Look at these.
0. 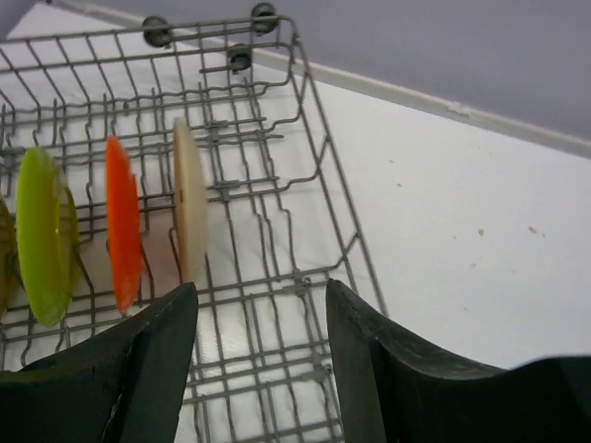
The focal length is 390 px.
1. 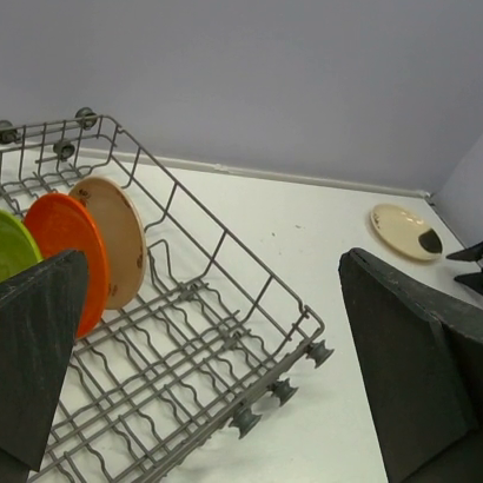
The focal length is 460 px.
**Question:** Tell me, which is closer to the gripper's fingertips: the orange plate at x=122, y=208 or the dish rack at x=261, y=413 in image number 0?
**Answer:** The orange plate.

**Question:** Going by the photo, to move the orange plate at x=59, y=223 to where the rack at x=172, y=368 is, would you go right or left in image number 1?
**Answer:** Right.

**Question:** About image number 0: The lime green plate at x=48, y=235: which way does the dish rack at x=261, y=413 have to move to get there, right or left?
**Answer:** Left.

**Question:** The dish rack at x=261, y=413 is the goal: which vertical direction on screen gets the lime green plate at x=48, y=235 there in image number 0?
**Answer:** Down.

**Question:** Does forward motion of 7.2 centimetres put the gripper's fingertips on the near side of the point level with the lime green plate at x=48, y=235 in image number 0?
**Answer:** Yes.

